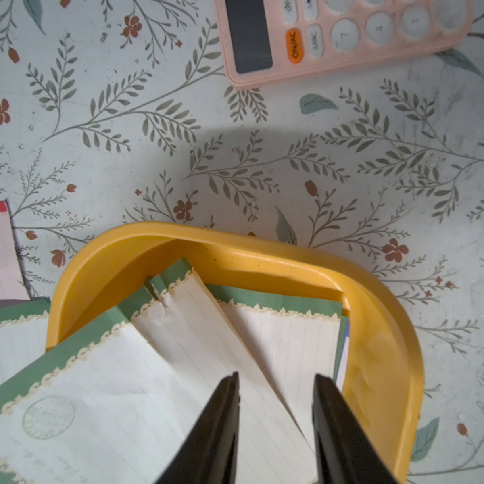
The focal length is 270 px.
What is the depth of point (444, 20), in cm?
14.9
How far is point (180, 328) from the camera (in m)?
0.144
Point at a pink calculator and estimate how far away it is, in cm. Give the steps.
Position in the image: (343, 37)
Edges: (222, 44), (454, 44)
Apparent size = 454 − 222 = 232 px
Actual size ≈ 13.1 cm
Distance = focal length × actual size ÷ apparent size = 270 × 13.1 ÷ 232 = 15.2 cm
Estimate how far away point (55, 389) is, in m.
0.124
